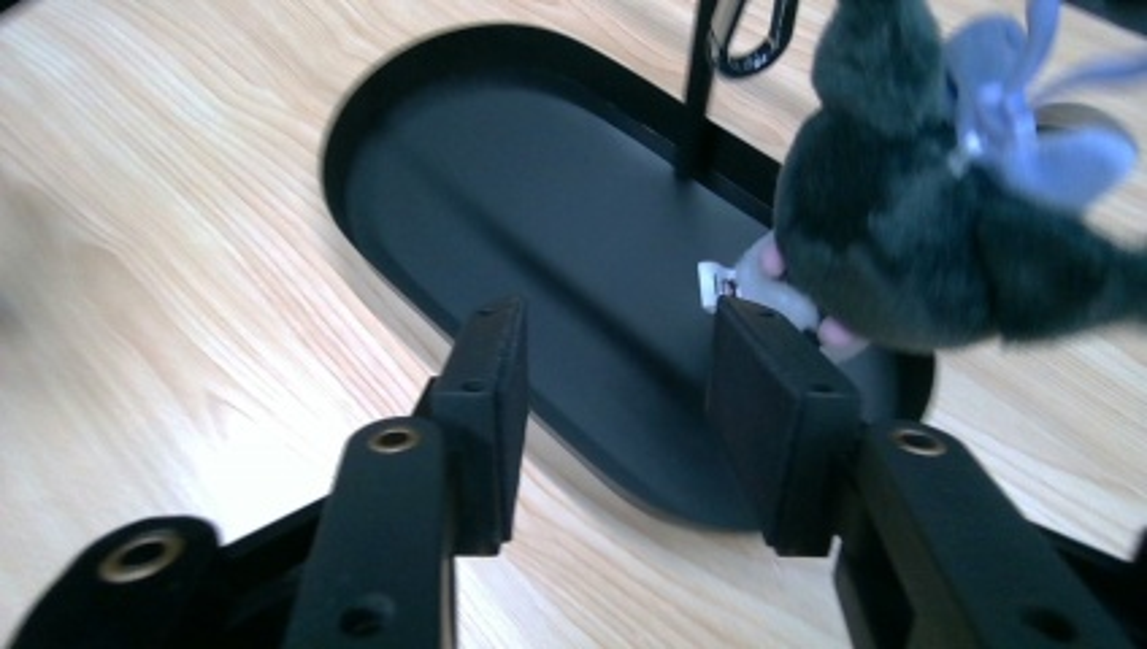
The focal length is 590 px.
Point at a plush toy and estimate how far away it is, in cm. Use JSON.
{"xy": [945, 174], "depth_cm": 13.0}
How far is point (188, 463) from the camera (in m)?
0.254
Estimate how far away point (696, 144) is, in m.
0.276
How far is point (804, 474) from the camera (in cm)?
7.7
